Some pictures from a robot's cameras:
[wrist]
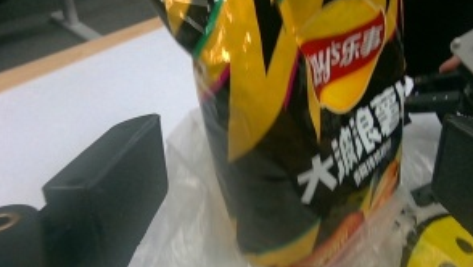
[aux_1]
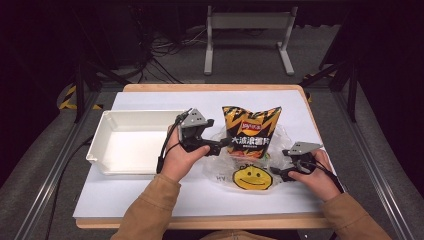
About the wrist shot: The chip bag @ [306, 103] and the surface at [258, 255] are 88 millimeters apart.
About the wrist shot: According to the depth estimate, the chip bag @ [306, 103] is 148 millimeters from the camera.
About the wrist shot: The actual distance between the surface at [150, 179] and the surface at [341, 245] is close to 137 millimeters.
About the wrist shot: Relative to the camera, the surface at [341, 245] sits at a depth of 193 millimeters.
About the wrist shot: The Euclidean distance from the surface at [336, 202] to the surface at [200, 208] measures 116 millimeters.
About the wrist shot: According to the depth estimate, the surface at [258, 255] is 185 millimeters from the camera.
